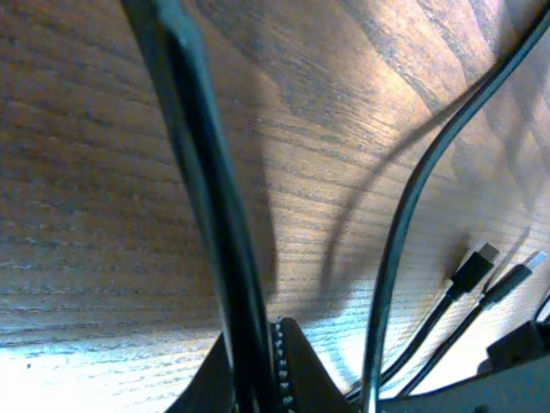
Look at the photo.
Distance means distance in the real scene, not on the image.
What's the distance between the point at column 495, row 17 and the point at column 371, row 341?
4.7 in
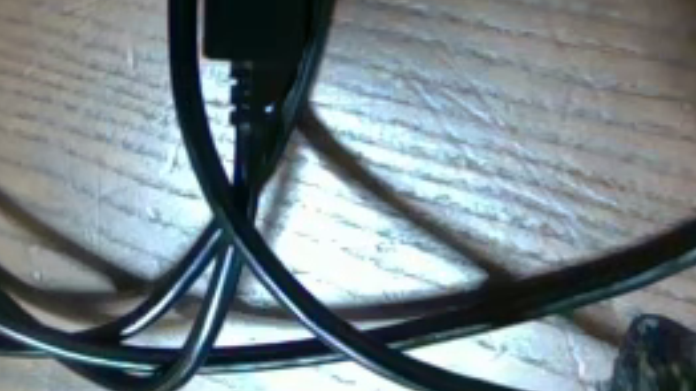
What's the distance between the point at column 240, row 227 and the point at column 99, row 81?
1.5 in
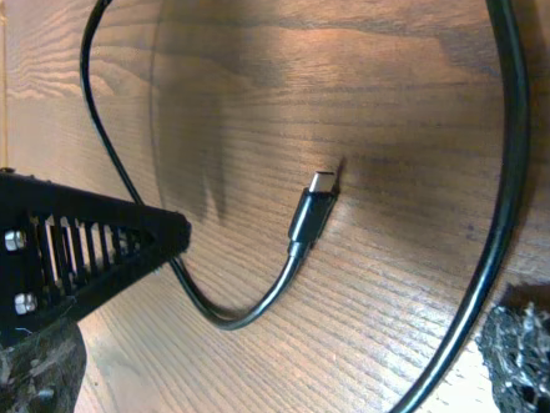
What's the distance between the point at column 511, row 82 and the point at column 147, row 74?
8.0 in
